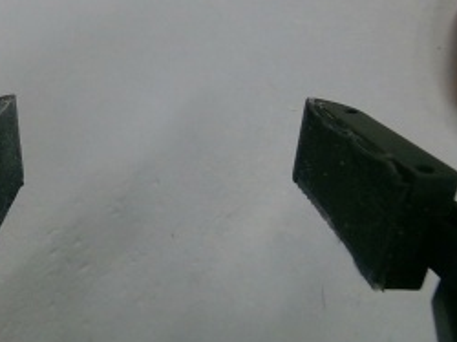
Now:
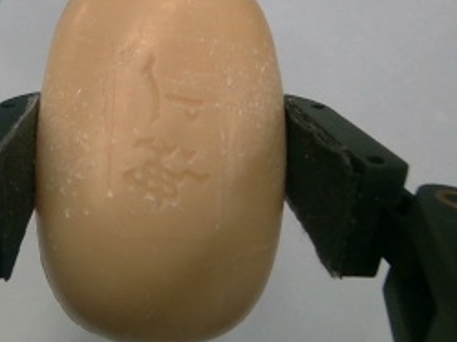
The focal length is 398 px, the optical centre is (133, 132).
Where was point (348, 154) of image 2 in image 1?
on the gripper
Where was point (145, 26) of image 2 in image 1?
out of view
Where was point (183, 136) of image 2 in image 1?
out of view
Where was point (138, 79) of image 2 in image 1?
out of view
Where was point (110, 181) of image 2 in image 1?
out of view
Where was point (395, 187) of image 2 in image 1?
on the gripper
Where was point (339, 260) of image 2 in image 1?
on the gripper
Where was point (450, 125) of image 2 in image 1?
out of view
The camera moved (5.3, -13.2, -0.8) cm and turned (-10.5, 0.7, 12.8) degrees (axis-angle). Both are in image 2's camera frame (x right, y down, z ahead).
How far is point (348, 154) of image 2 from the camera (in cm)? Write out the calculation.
Same point in image 1: it moves with the camera, so can't triangulate
Estimated depth: about 7.3 cm
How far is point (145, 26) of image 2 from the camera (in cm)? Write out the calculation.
Same point in image 1: out of view, so can't triangulate
Estimated depth: about 8.2 cm
